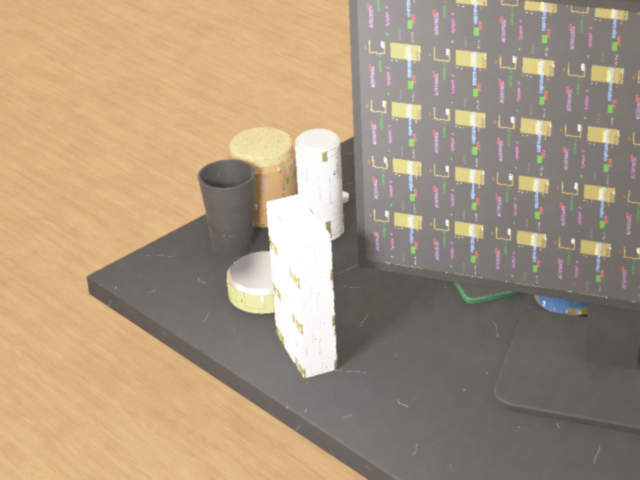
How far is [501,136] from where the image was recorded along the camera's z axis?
1.48m

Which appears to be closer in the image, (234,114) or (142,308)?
(142,308)

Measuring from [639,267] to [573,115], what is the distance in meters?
0.18

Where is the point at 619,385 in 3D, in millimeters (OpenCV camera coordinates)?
(312, 152, 1574)

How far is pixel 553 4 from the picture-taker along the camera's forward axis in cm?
138.8

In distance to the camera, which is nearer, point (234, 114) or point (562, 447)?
point (562, 447)

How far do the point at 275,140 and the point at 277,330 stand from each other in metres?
0.28

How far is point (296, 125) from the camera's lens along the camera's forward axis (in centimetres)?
360.8

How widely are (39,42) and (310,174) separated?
2427mm

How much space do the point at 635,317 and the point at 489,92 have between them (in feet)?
0.96

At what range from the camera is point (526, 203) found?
1515mm

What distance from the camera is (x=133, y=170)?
346.7 cm

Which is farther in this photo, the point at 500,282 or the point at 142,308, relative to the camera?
the point at 142,308

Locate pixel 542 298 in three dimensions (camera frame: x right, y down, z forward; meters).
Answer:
(0.250, 0.066, 1.699)

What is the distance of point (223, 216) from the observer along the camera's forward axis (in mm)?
1782

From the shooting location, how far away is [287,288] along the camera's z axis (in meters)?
1.60

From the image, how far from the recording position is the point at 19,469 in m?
2.63
